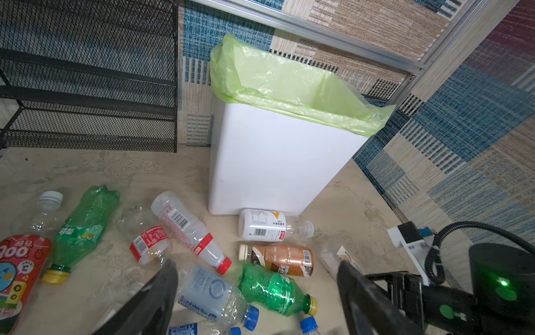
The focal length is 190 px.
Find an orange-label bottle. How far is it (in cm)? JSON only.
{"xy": [288, 260], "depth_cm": 39.2}
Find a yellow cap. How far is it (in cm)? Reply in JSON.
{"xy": [54, 277], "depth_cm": 29.6}
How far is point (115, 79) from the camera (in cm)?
44.2
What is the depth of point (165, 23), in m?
0.382
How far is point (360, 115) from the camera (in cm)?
35.5
